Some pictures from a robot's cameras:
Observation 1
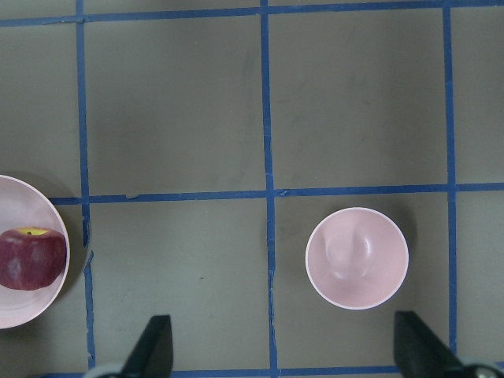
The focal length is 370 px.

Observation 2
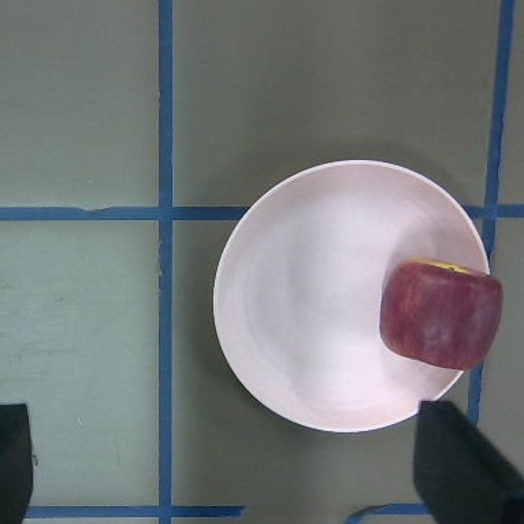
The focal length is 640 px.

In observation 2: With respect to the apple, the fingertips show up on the left side of the frame.
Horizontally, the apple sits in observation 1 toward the left.
